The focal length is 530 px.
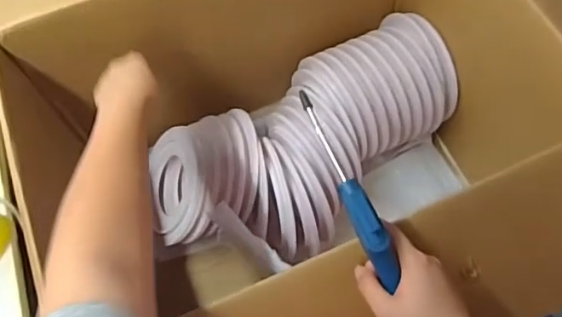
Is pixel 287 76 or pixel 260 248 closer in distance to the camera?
pixel 260 248

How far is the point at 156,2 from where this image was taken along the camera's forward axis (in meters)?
0.623

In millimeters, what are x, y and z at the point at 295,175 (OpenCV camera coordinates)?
(20, 25, 772)

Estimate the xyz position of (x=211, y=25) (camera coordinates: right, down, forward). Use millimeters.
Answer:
(-96, -185, 734)

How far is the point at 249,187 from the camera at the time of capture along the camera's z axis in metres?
0.795

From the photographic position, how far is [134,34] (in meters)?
0.648

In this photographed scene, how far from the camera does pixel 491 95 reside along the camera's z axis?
0.780 metres

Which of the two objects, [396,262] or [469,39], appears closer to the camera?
[396,262]

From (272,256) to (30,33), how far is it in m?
0.405

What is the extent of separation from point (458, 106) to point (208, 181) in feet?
1.412

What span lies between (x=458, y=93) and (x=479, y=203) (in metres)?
0.351

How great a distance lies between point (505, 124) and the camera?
2.547ft

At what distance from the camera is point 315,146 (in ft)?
2.604

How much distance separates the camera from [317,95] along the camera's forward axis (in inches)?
32.53

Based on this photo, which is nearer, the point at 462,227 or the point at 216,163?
the point at 462,227

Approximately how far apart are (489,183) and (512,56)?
22.6 cm

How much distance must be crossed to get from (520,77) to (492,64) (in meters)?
0.058

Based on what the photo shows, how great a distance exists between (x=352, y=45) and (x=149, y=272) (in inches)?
22.16

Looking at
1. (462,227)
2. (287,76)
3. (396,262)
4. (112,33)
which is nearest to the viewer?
(396,262)

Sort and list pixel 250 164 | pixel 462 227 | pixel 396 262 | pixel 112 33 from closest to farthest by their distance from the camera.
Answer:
pixel 396 262 → pixel 462 227 → pixel 112 33 → pixel 250 164

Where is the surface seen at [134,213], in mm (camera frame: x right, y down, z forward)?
(-124, 47, 448)

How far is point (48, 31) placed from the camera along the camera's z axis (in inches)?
24.77

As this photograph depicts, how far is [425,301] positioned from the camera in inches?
17.08
